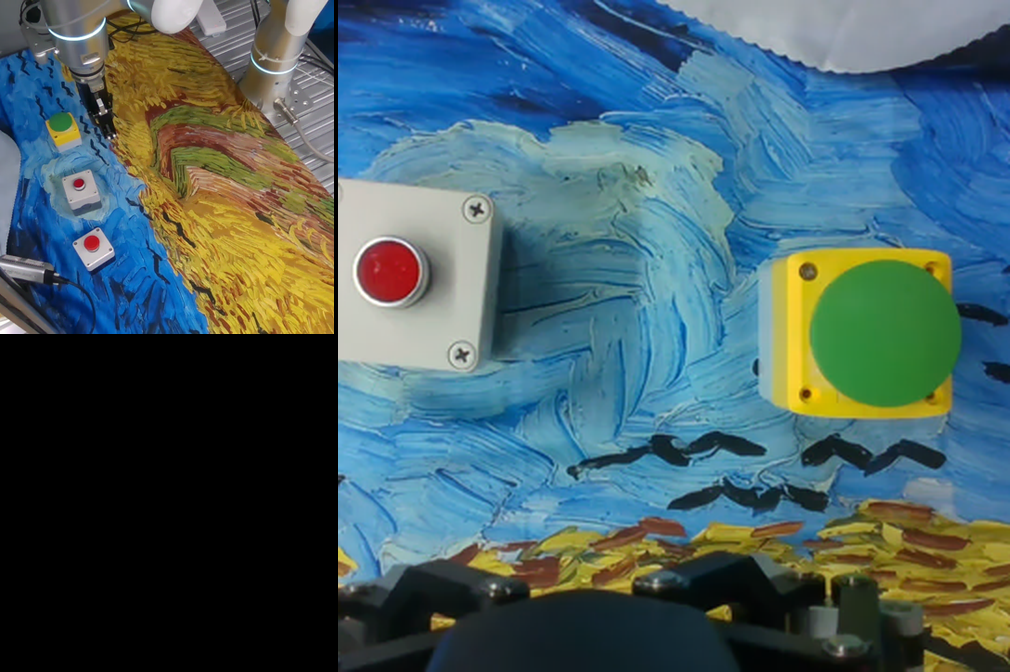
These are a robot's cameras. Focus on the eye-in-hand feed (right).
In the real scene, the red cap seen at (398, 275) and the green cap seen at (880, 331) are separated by 8 in, point to point.
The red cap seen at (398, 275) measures 1 in across.
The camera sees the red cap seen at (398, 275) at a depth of 13 in.
